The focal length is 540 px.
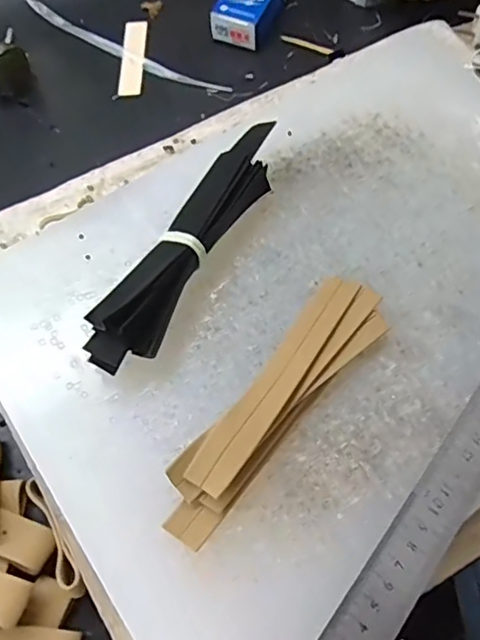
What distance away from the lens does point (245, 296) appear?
29.4 centimetres

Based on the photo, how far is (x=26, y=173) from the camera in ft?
1.31

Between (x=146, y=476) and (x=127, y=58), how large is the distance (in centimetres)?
34.8

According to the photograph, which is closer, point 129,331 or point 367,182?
point 129,331

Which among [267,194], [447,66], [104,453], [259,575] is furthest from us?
[447,66]

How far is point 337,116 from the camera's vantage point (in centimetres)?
35.2

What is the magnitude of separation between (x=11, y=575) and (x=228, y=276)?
0.18m

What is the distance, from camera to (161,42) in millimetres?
453

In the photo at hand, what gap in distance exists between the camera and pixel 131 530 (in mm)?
240

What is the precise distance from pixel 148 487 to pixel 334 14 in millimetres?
423

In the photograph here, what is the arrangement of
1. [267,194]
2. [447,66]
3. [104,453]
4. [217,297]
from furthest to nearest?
1. [447,66]
2. [267,194]
3. [217,297]
4. [104,453]

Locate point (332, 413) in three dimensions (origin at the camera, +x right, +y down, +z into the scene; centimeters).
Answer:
(4.6, 4.6, 26.3)

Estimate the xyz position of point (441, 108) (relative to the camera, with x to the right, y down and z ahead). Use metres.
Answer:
(0.131, -0.138, 0.349)

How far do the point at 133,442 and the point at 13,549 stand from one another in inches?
3.21

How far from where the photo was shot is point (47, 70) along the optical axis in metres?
0.45

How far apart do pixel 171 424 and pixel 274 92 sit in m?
0.25

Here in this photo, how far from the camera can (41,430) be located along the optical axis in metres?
0.26

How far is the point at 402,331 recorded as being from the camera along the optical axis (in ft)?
0.93

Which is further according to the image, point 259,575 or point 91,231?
point 91,231

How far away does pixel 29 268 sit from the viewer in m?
0.30

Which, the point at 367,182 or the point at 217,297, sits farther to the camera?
the point at 367,182

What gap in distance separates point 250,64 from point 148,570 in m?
0.38

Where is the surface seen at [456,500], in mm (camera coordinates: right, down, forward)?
(100, 84, 242)
